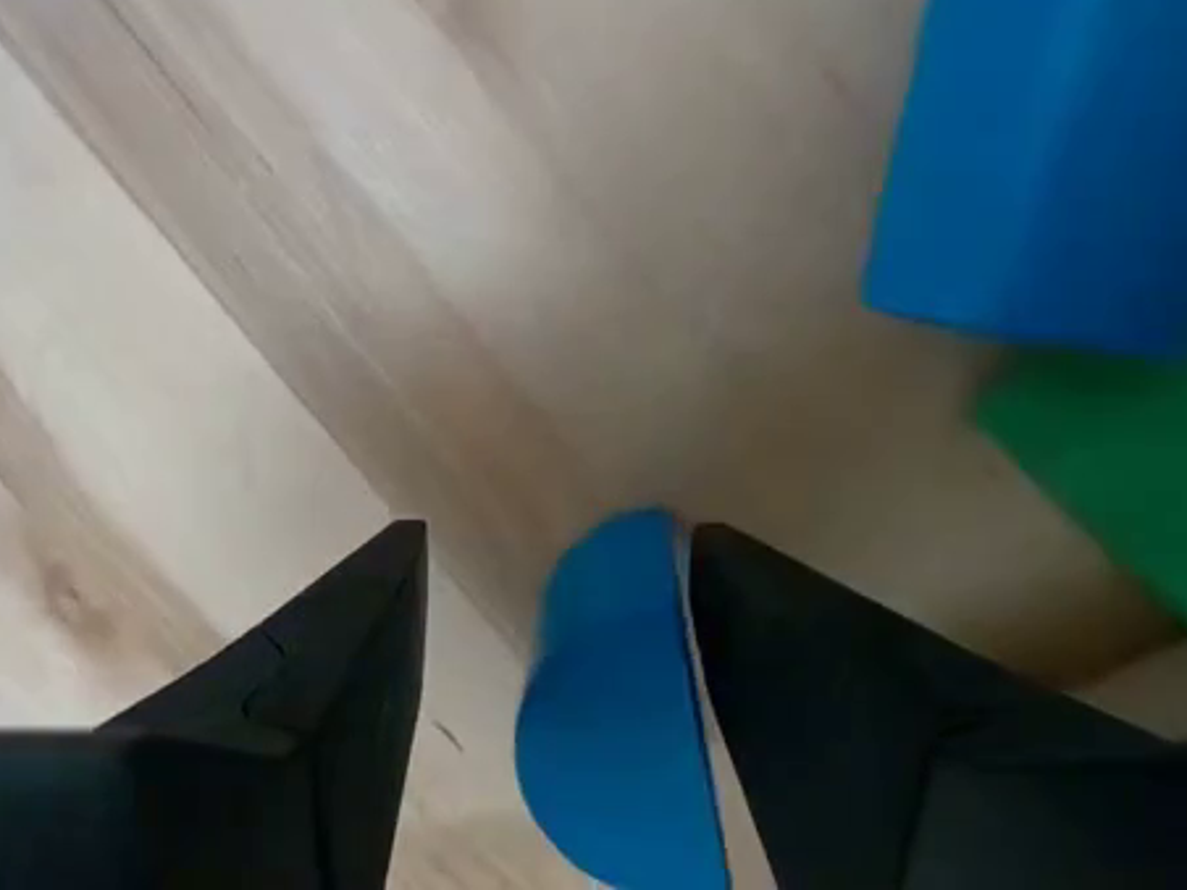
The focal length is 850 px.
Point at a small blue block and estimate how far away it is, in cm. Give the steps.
Position in the image: (615, 704)
Endpoints: (517, 719), (700, 697)
Apparent size = sqrt((700 - 517)**2 + (719 - 697)**2) = 184 px
True size ~ 2.1 cm
Depth = focal length * true size / apparent size = 850 * 2.1 / 184 = 9.7 cm
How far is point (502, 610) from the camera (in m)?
0.121
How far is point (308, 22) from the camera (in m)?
0.106
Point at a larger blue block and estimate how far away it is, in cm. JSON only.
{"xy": [1064, 129], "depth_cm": 7.5}
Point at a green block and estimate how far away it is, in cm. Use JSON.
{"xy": [1185, 473], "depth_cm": 8.9}
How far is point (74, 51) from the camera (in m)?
0.111
